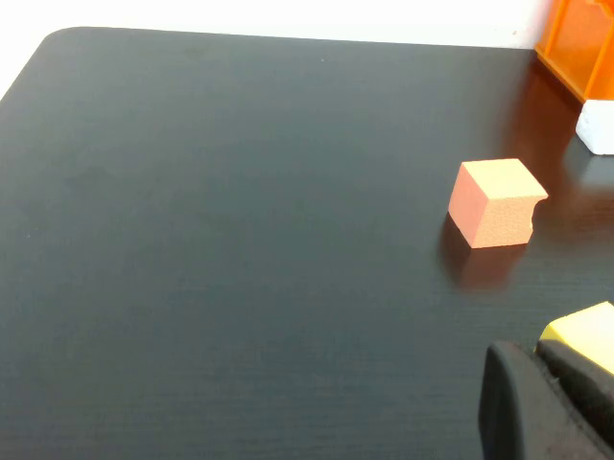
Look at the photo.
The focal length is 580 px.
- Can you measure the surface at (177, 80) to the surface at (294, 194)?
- Just about 0.174 m.
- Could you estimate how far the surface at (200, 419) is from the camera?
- Somewhere near 0.241 m.
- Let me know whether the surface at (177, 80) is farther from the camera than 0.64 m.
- Nope.
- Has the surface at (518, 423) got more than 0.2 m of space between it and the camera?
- Nope.
